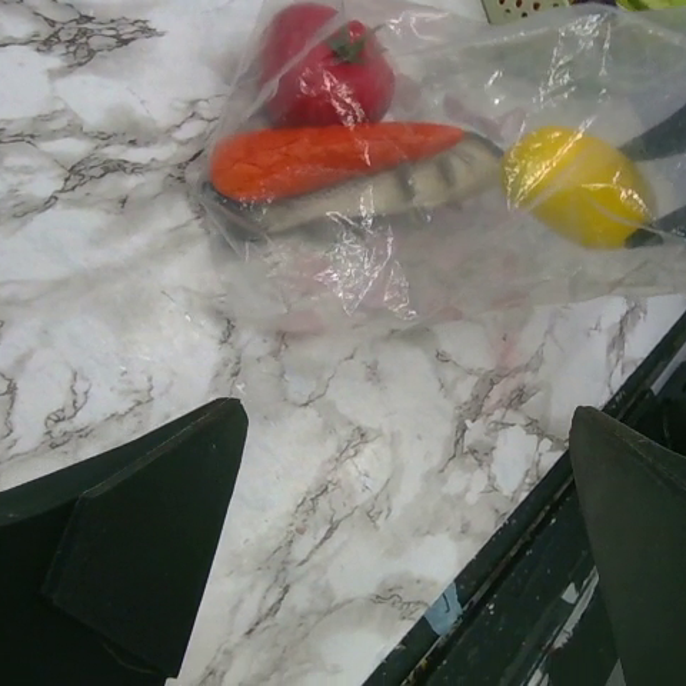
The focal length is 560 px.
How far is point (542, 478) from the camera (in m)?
0.435
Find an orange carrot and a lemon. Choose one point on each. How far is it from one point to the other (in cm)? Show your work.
Orange carrot: pixel (267, 163), depth ≈ 30.6 cm
Lemon: pixel (566, 175), depth ≈ 31.4 cm
Offset across the image ≈ 16.6 cm
Depth offset = 31.4 - 30.6 = 0.8 cm
Straight-line distance = sqrt(offset across the image^2 + depth offset^2) = sqrt(16.6^2 + 0.8^2) = 16.6 cm
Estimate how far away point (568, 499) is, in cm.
44.7
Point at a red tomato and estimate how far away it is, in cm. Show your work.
Location: (337, 79)
Edge pixels: (262, 64), (388, 64)
Size in pixels = 388 - 262 = 126 px
Actual size ≈ 7.3 cm
Distance from the camera = focal length * actual size / size in pixels = 560 * 7.3 / 126 = 32.4 cm
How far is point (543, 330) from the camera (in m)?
0.476
